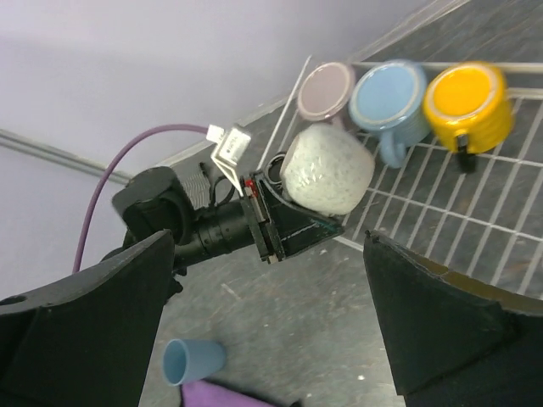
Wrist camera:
<question>Checking: how far is the point at <257, 297> from the point at <20, 288>?
[1] 29.9 cm [2] 58.2 cm</question>
<answer>2</answer>
<question>The point at <500, 118> is less than 20 cm from camera, true?
[1] No [2] Yes</question>
<answer>1</answer>
<question>Is it the point at <528, 127> or the point at <141, 181> that's closer to the camera?
[1] the point at <141, 181> [2] the point at <528, 127></question>
<answer>1</answer>
